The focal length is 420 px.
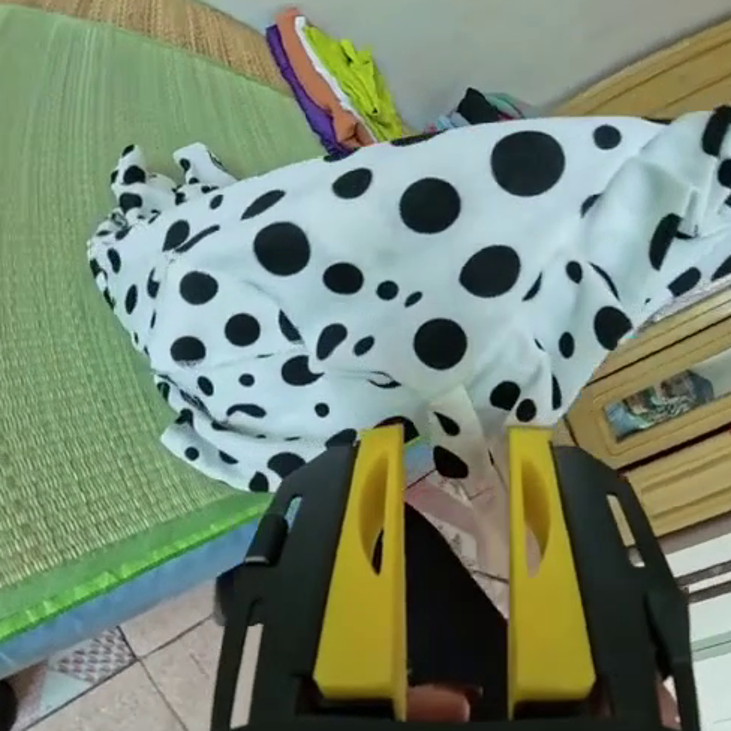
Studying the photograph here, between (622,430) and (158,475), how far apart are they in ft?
5.838

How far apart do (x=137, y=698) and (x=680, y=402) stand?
6.366ft

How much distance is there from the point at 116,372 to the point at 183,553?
5.22 inches

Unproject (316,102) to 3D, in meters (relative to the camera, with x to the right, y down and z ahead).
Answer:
(-0.116, -0.524, 0.774)

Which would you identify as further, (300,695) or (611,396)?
(611,396)

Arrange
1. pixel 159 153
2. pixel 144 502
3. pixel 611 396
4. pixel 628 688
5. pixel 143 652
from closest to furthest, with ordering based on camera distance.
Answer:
1. pixel 628 688
2. pixel 144 502
3. pixel 159 153
4. pixel 143 652
5. pixel 611 396

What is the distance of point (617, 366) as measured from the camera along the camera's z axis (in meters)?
1.536

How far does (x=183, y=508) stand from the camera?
0.846 ft

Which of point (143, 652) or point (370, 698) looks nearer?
point (370, 698)

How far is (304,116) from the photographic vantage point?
780 mm

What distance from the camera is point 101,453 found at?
0.237 metres

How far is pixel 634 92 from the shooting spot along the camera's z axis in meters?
1.363

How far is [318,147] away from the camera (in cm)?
75.8

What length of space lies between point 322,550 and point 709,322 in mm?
1805

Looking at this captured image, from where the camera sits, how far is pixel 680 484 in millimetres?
1340

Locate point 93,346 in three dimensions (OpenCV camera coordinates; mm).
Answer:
(-196, -21, 276)

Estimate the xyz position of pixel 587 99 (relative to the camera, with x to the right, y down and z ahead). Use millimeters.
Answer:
(878, -1208, 1490)

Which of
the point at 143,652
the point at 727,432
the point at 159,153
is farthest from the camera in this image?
the point at 727,432

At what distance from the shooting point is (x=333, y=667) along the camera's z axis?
0.058 metres

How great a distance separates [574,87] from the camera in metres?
1.512

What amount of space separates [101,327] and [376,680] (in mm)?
319

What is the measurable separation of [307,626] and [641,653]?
2.35 inches
